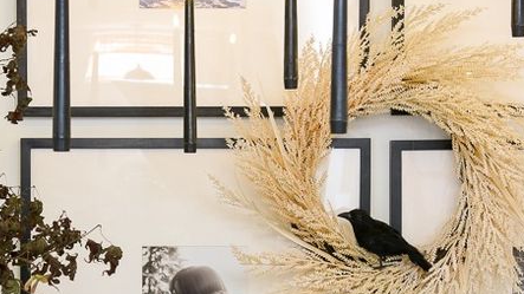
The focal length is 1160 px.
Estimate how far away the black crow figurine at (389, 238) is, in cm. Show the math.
Opposite edges: (338, 215), (429, 268)
Actual span ≈ 17.0 cm
Span in pixels = √((429 - 338)² + (268 - 215)²) = 105 px
Distance = focal length × actual span / span in pixels = 1160 × 17.0 / 105 = 187.8 cm
